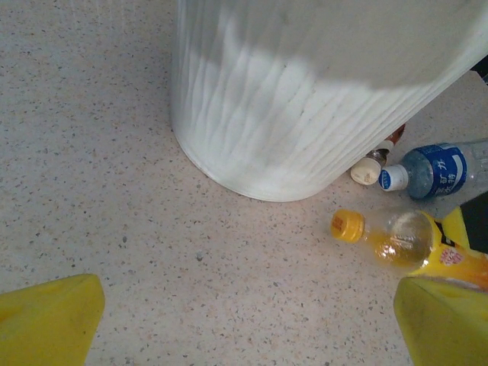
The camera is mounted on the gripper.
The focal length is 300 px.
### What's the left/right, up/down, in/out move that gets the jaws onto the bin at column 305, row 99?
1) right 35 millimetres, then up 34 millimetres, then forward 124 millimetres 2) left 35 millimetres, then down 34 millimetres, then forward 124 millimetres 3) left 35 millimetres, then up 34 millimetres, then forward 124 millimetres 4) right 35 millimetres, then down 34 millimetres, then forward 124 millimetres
1)

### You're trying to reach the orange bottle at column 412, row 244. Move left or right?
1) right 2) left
1)

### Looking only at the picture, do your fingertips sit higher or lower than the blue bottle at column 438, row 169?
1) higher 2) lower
2)

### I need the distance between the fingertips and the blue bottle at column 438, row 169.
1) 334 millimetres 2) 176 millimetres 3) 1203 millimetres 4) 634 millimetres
1)

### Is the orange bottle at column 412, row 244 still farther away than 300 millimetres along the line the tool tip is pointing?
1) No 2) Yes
1)

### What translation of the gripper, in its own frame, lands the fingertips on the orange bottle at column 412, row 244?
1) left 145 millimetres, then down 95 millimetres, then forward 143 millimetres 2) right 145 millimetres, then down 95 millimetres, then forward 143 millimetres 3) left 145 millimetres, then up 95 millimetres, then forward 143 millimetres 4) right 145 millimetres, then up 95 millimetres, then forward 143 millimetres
2)

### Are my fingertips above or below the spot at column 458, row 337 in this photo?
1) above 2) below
1)

